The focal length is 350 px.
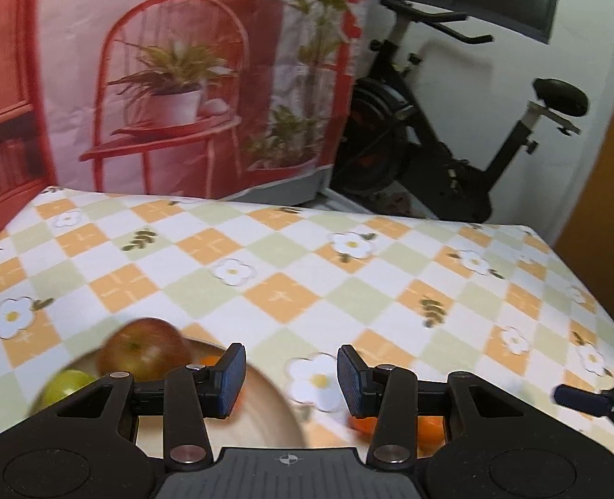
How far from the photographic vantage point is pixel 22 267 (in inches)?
11.64

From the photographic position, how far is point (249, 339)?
0.946ft

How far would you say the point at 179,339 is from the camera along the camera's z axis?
0.210 meters

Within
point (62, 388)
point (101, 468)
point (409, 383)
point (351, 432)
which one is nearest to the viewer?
point (101, 468)

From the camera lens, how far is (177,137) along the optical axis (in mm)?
800

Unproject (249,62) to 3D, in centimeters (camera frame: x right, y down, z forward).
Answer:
(-15.0, -51.1, 83.7)

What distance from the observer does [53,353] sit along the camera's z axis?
0.228 meters

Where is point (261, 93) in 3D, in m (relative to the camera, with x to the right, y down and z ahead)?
(-0.128, -0.456, 0.933)

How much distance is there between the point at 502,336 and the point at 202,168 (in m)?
0.829

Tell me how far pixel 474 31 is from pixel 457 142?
0.516 m

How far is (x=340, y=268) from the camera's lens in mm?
389

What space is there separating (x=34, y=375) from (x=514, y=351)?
465mm

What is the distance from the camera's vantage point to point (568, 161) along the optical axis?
1.079 meters

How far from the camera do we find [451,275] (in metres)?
0.416

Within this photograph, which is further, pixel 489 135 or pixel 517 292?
pixel 489 135

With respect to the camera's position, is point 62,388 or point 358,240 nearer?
point 62,388

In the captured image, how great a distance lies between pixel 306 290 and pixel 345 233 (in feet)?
0.430

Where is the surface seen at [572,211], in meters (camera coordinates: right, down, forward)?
(0.703, -0.111, 0.716)

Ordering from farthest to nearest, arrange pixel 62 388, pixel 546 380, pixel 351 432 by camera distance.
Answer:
1. pixel 546 380
2. pixel 351 432
3. pixel 62 388

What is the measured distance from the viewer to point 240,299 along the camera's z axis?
326mm

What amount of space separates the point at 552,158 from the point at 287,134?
1073 mm

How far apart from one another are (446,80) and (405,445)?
1.587 metres

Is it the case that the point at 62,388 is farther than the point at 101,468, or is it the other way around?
the point at 62,388
